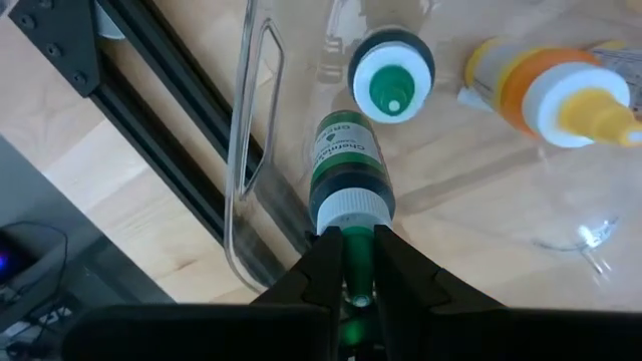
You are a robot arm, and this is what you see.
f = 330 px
I'd like the distance from the camera to the green-capped little bottle @ (349, 172). (in millimetres)
118
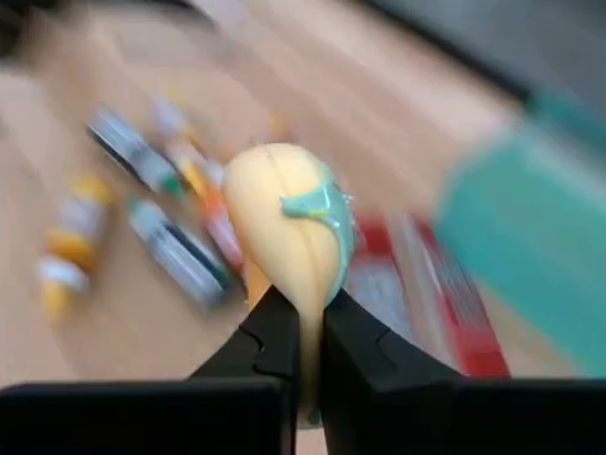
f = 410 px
I'd like the distance from the camera to the point at (152, 190). (in millimetres)
362
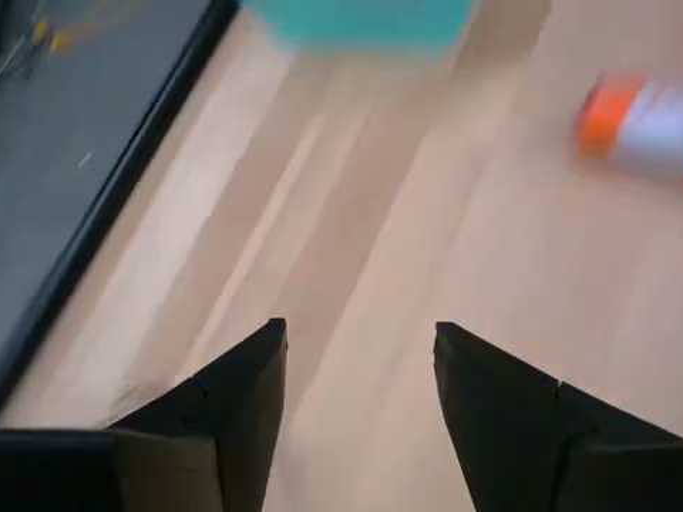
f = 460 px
I'd like the distance from the camera to the bottle @ (672, 128). (in millimetres)
234
